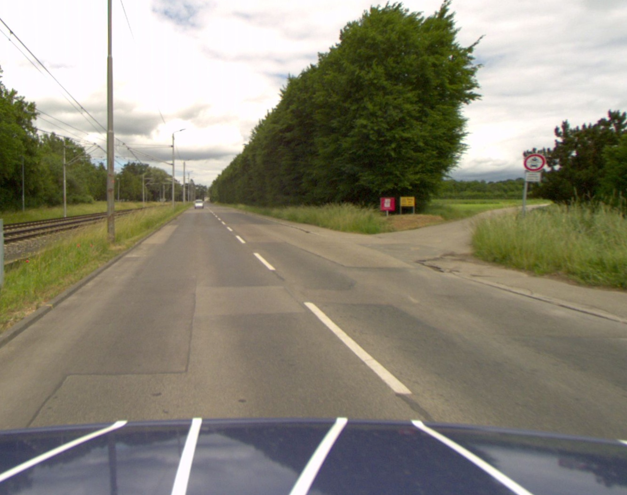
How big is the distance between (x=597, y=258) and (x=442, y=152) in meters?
15.1

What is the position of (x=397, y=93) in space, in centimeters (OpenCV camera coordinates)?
(408, -803, 2357)

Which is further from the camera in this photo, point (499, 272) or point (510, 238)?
point (510, 238)

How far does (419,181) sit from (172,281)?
18.8 m

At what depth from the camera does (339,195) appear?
28449 millimetres

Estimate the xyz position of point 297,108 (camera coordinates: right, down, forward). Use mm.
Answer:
(-1415, -10682, 32924)

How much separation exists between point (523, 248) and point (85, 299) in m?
9.71

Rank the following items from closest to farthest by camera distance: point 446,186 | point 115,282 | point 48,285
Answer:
1. point 48,285
2. point 115,282
3. point 446,186

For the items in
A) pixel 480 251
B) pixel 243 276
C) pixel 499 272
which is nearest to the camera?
pixel 243 276

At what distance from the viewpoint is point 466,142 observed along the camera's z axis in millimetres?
25870

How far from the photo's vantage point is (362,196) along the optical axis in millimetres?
28726

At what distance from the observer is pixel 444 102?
25593mm

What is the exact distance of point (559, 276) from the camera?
33.3ft

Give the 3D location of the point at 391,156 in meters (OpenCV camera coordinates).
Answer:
(4.18, -5.34, 26.71)

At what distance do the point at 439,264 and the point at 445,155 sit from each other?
15.0 m

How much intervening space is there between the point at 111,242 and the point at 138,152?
112 ft

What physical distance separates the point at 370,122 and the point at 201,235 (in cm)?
1123

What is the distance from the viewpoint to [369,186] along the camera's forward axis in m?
25.8

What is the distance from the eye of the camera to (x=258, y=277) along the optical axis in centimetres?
901

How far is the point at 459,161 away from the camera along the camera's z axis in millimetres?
24974

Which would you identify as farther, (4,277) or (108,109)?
(108,109)

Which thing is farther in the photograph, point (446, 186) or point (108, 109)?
point (446, 186)

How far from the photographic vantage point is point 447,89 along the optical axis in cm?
2587
